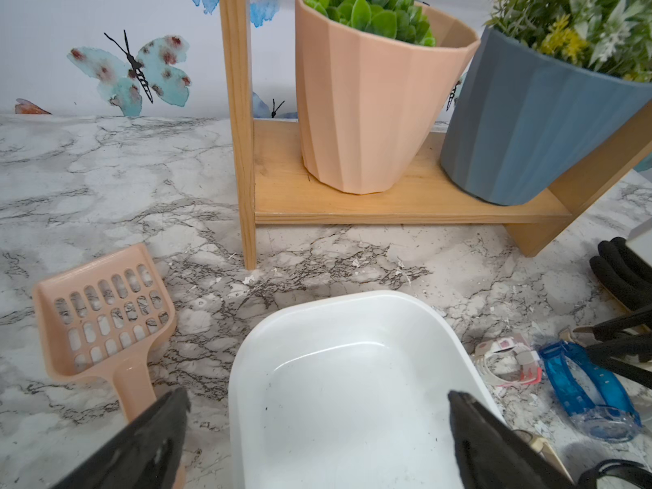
The forward distance from the fingertips along the gripper's pointing direction to the peach slotted plastic scoop is 132 mm.
The arm's lateral step to align the jaws with the peach slotted plastic scoop is 188 mm to the left.
